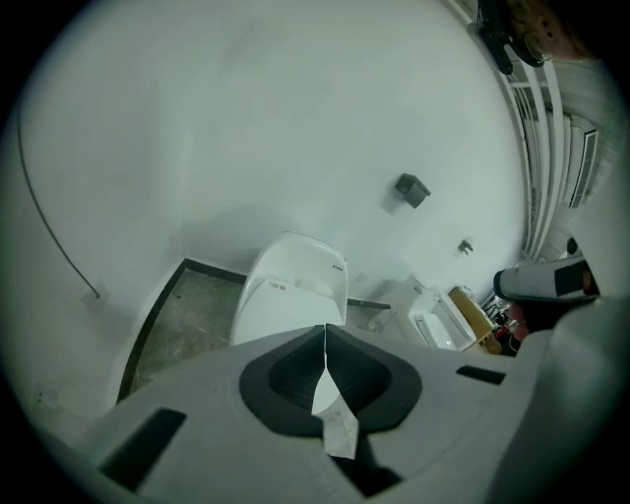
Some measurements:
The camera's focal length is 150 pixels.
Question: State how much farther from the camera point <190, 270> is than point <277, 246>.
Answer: 27.6cm.

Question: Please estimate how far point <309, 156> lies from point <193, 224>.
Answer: 71.6cm.

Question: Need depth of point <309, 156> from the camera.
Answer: 61.4cm.

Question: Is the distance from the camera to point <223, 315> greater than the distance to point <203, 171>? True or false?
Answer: True.

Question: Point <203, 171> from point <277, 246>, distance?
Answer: 52.9cm.

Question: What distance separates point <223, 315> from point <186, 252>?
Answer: 46.1cm.

